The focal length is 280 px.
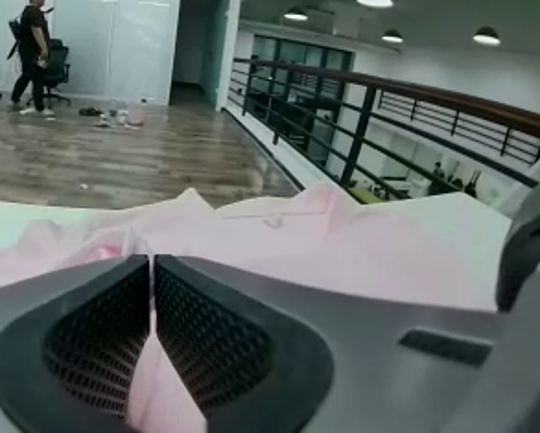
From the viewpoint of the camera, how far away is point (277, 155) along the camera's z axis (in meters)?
2.891

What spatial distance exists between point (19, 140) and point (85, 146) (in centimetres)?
66.5

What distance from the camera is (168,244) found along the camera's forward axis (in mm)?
292

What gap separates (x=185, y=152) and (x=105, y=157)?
31.92 inches

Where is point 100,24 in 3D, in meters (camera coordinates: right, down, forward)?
(-2.549, -3.044, 3.154)

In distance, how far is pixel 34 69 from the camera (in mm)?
2282

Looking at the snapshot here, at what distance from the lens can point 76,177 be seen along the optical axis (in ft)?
5.396

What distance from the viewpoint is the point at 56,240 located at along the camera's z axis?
0.228 metres

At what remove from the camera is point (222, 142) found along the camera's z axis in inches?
123.76

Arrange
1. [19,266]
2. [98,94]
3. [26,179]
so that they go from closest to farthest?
[19,266], [26,179], [98,94]

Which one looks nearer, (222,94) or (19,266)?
(19,266)

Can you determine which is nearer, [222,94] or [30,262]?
[30,262]

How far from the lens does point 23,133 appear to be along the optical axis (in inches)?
75.44

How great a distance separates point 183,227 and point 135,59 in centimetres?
471.3

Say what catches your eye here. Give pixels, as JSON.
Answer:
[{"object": "railing", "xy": [362, 133]}]

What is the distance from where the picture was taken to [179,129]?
3215mm

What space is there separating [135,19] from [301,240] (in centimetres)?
482.4

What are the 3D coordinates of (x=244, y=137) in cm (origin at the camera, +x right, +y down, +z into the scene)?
(-29.4, -99.4, 354.0)
